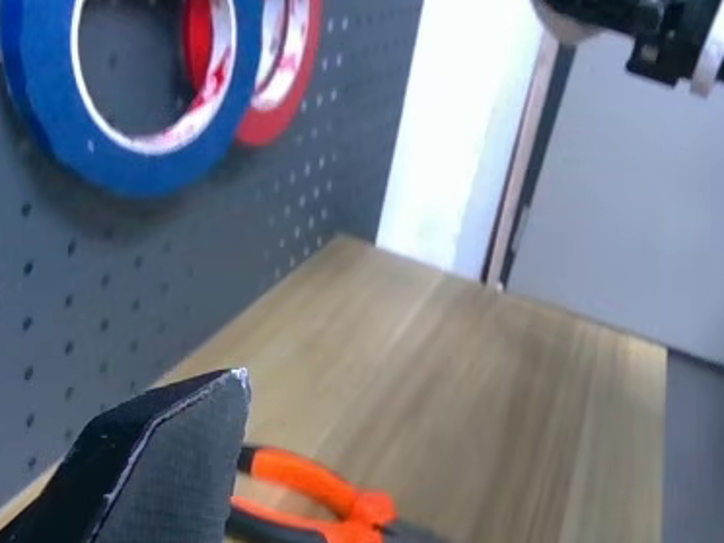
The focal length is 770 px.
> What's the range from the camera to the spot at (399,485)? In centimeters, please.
Approx. 39.8 cm.
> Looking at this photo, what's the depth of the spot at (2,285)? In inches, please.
Approx. 11.7 in.
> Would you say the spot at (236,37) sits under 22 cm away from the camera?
No.
